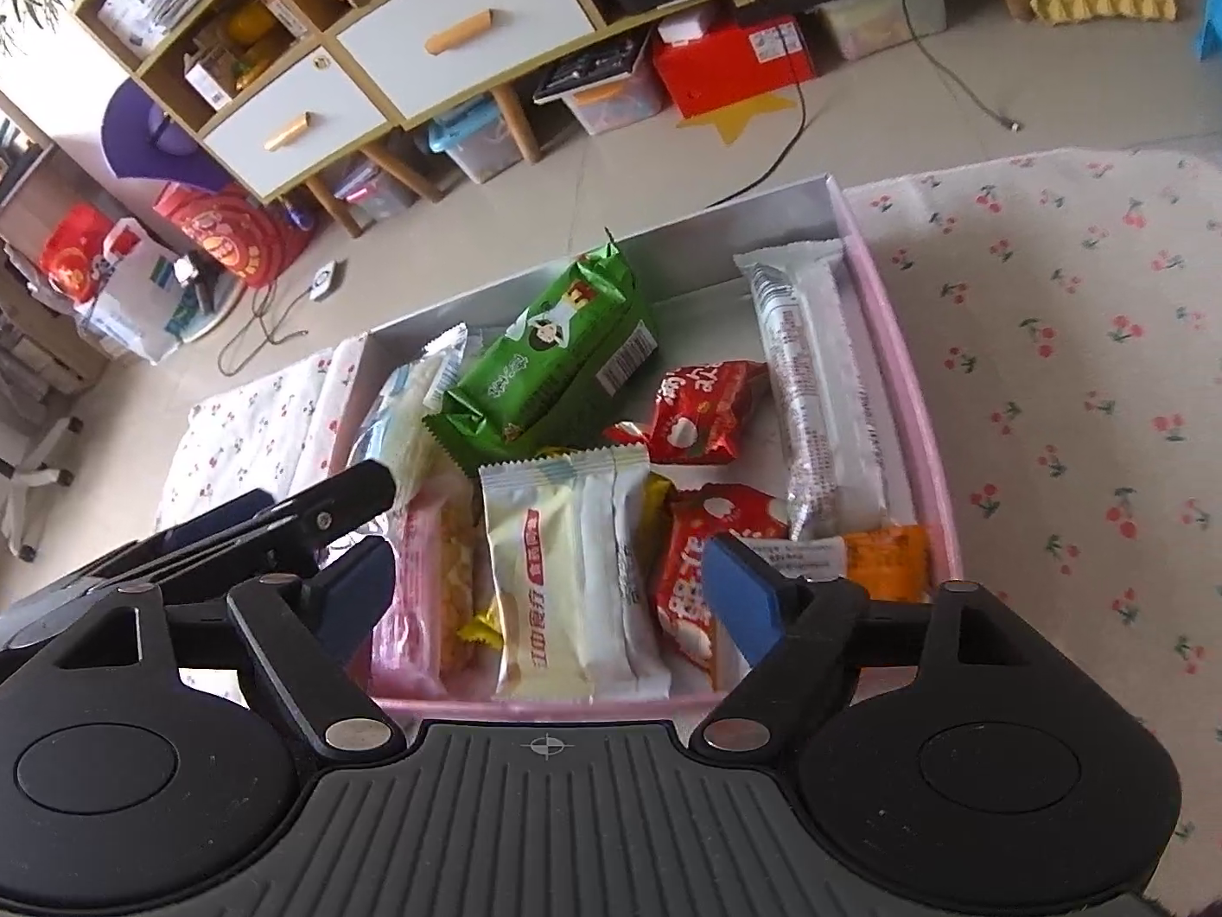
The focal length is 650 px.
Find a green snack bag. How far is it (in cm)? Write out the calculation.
Position in the image: (545, 385)
Edge pixels: (467, 471), (638, 295)
Size in pixels = √((638 − 467)² + (471 − 295)²) = 245 px
Physical size ≈ 10.3 cm
Depth = focal length × physical size ÷ size in pixels = 650 × 10.3 ÷ 245 = 27.3 cm
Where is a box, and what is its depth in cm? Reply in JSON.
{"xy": [732, 65], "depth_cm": 83.5}
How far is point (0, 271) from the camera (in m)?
1.62
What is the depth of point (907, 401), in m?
0.19
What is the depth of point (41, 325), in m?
1.81
